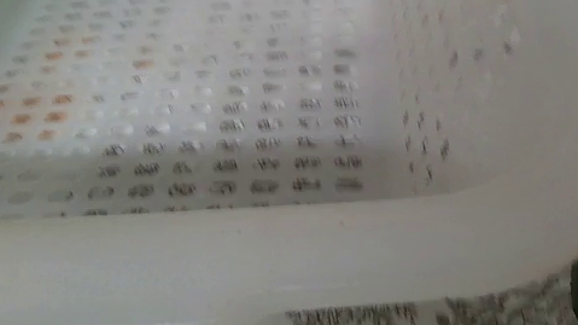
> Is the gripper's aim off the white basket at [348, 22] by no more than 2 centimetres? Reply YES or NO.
YES
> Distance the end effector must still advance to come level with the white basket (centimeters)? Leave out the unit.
15.8
